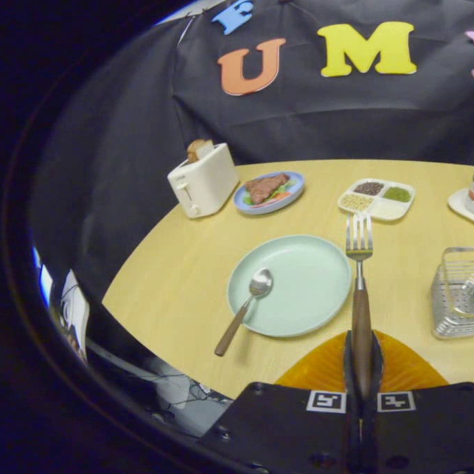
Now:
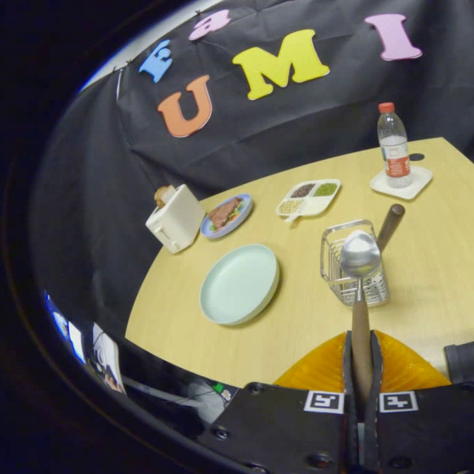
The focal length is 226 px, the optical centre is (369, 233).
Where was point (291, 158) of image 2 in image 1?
[348, 148]
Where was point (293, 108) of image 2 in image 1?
[365, 98]
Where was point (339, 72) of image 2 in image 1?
[425, 75]
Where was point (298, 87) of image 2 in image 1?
[378, 77]
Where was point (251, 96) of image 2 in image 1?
[325, 72]
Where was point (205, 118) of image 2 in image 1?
[266, 82]
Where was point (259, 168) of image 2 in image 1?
[308, 150]
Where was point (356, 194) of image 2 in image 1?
[431, 208]
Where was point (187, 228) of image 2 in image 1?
[216, 193]
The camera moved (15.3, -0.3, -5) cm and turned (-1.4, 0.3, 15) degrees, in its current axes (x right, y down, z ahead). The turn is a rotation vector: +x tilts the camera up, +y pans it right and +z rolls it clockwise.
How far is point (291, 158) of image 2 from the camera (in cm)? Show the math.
Same point in image 1: (348, 148)
Lens distortion: too large to triangulate
Depth ≈ 94.1 cm
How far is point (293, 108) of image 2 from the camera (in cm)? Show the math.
Same point in image 1: (365, 98)
Lens distortion: too large to triangulate
Depth ≈ 78.9 cm
